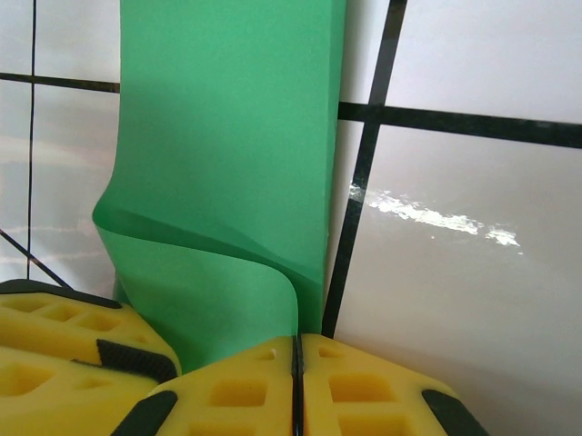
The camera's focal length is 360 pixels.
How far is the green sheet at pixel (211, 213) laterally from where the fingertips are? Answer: 27 mm to the left
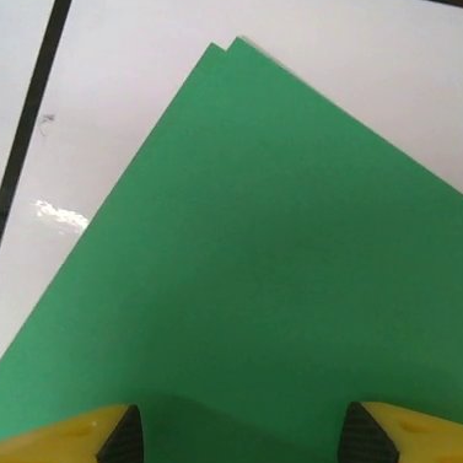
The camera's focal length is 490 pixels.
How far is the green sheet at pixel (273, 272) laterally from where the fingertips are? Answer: 5 mm to the right
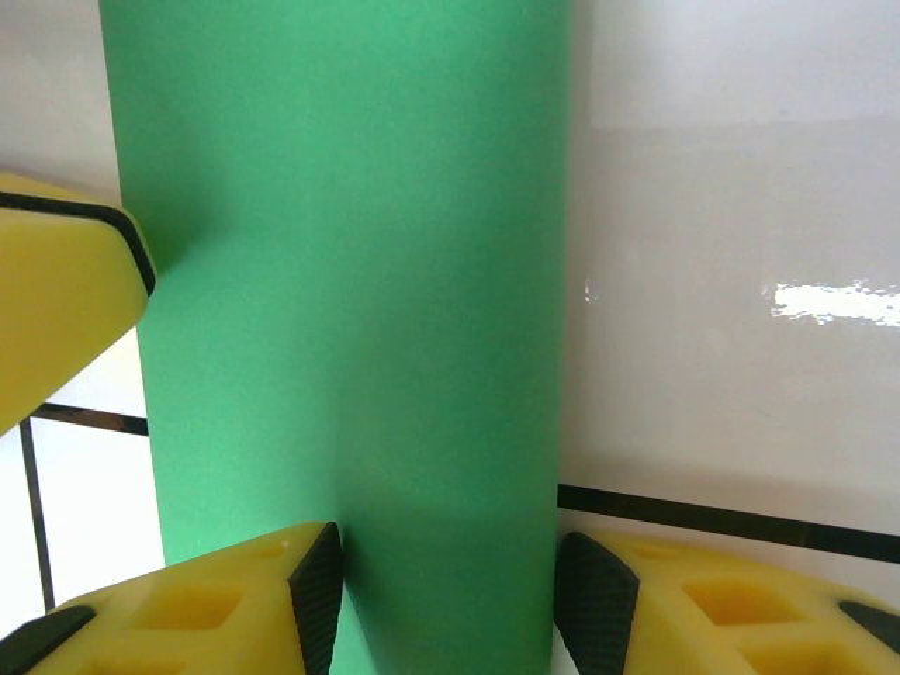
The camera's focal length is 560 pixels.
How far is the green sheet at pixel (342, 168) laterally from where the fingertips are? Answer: 17 mm to the left
